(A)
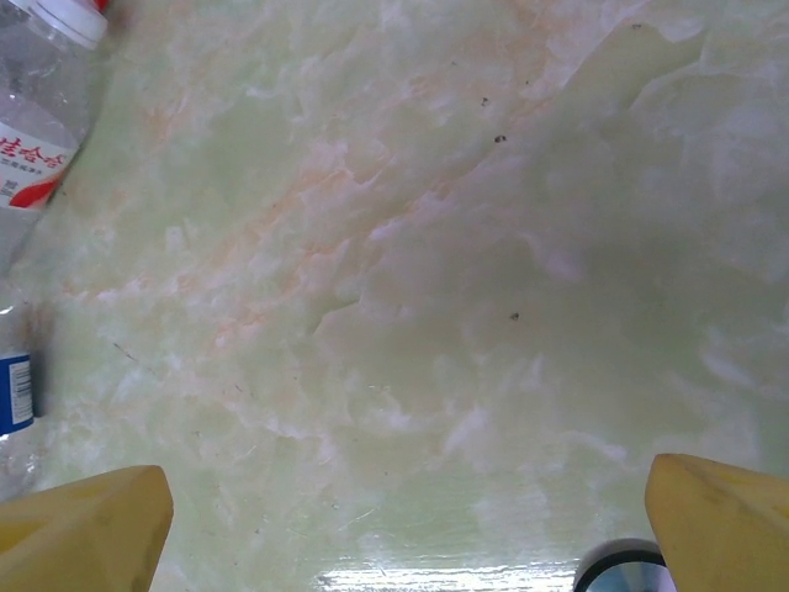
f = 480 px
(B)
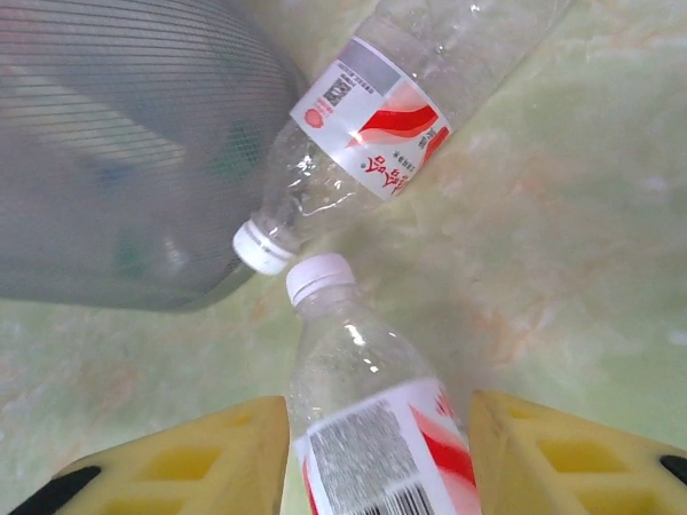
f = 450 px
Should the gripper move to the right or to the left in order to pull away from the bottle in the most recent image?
left

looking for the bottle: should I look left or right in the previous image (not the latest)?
left

